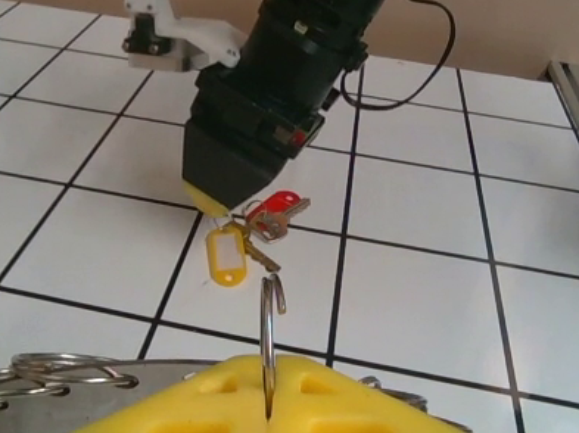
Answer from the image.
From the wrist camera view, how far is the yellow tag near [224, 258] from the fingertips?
28.2 centimetres
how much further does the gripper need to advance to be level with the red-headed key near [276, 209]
28.8 centimetres
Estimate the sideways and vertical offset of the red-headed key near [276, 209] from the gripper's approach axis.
right 0.8 centimetres and down 13.3 centimetres
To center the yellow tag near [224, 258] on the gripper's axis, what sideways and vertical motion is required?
left 2.6 centimetres and down 14.2 centimetres
